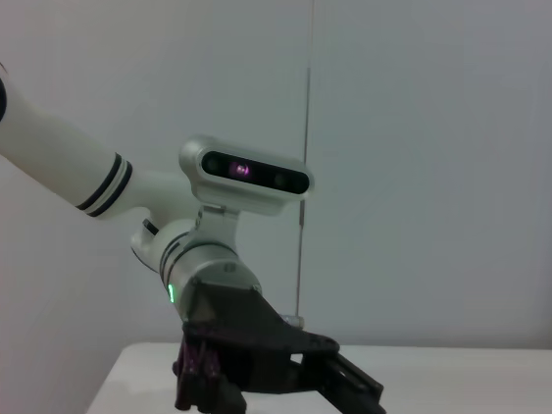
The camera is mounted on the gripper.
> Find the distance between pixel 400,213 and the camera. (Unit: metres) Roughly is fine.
0.77 metres.
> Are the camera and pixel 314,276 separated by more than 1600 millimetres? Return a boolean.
False
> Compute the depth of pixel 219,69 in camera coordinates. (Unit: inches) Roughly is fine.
29 inches.
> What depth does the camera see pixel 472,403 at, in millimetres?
648 millimetres.
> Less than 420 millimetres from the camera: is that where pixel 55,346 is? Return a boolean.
False
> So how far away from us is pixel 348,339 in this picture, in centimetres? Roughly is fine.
80 centimetres.
